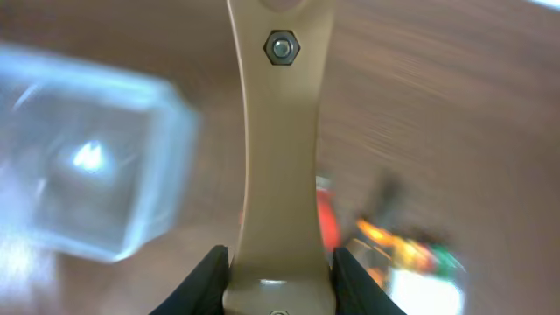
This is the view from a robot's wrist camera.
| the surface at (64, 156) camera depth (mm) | 404 |
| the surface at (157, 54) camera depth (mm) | 401 |
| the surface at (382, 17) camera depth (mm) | 365 |
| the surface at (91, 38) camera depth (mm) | 418 |
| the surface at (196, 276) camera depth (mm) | 71 |
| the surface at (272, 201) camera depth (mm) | 78 |
